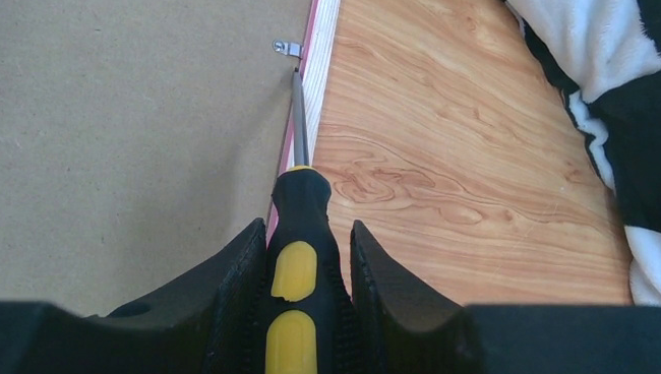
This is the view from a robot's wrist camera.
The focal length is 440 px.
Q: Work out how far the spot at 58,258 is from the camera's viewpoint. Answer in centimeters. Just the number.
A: 17.4
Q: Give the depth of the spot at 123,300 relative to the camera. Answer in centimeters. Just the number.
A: 18.5
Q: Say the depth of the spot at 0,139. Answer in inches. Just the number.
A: 6.6
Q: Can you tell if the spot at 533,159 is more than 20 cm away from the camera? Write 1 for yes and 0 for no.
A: 1
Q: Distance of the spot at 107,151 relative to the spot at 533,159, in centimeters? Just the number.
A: 32.6
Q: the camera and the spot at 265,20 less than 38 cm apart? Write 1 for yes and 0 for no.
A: 1
